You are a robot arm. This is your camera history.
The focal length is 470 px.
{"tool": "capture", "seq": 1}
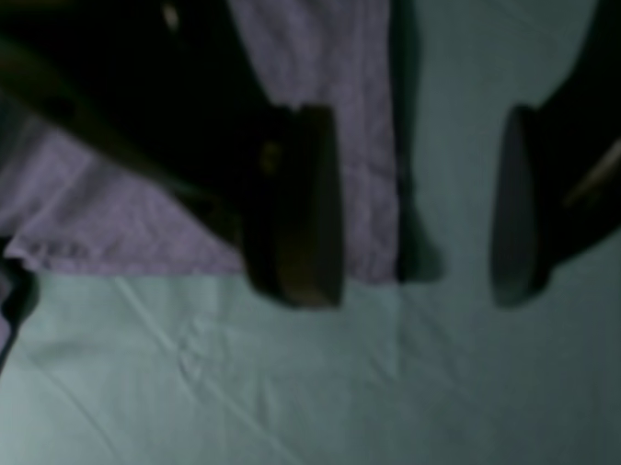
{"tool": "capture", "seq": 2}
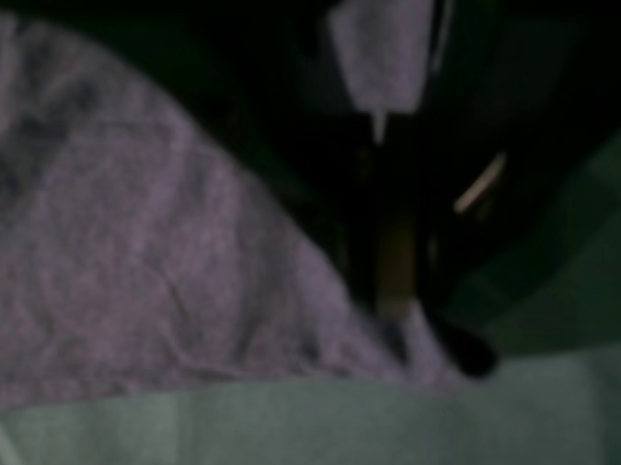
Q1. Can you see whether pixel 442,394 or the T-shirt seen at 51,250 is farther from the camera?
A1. T-shirt seen at 51,250

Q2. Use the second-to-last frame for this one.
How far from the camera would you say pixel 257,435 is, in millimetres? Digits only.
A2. 323

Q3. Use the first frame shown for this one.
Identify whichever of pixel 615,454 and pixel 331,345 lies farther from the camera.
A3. pixel 331,345

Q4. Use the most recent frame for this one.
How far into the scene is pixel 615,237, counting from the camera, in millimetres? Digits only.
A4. 110

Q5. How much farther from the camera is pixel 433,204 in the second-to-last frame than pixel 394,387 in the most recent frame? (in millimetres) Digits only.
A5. 106

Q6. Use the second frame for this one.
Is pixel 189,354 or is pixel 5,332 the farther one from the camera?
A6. pixel 5,332

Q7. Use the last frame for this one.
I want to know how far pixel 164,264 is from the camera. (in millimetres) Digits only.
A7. 192

